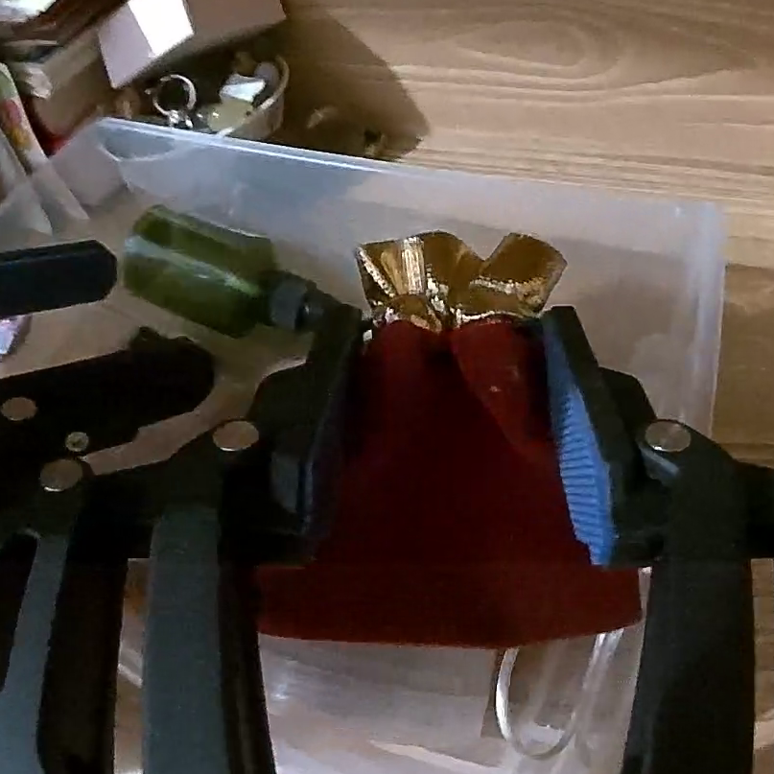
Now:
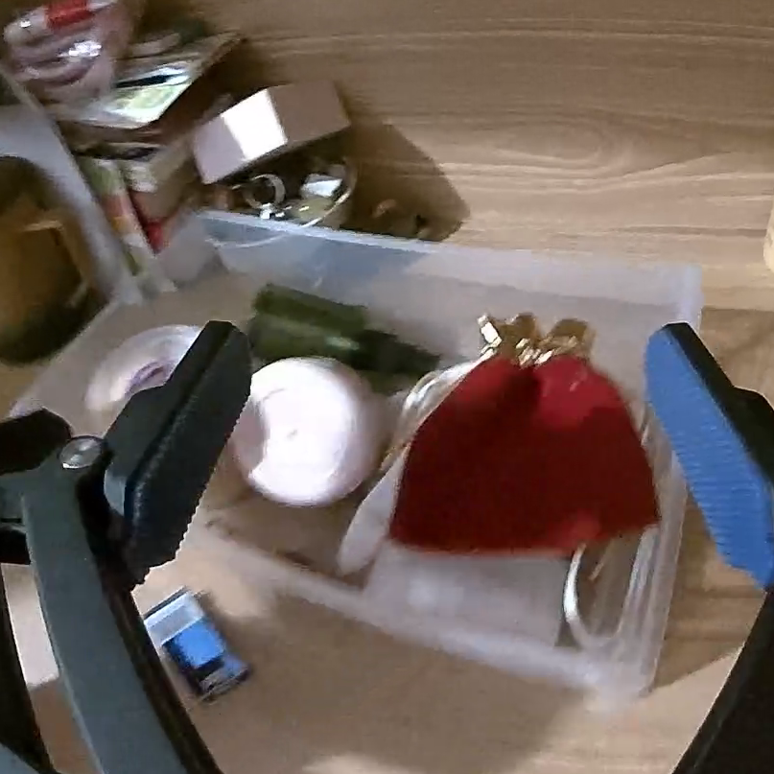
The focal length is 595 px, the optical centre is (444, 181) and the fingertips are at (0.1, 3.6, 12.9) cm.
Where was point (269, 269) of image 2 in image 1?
[165, 189]
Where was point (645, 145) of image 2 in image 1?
[652, 51]
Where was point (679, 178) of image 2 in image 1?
[692, 96]
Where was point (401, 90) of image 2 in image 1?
out of view
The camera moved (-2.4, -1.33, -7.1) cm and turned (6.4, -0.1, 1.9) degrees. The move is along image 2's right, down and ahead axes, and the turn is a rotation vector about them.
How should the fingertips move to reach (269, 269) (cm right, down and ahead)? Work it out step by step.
Match in image 1: (165, 189)
Lens distortion: too large to triangulate
Estimated depth ~ 32.0 cm
Right of the camera ~ -9.8 cm
Down from the camera ~ 5.0 cm
Offset = (right, down, depth) - fingertips = (-9.8, 5.0, 32.0) - (0.1, 3.6, 12.9) = (-9.9, 1.4, 19.1) cm
Between the fingers? no
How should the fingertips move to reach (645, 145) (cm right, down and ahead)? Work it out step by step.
Match in image 1: (652, 51)
Lens distortion: too large to triangulate
Estimated depth ~ 33.9 cm
Right of the camera ~ 11.9 cm
Down from the camera ~ -2.1 cm
Offset = (right, down, depth) - fingertips = (11.9, -2.1, 33.9) - (0.1, 3.6, 12.9) = (11.8, -5.7, 21.0) cm
Between the fingers? no
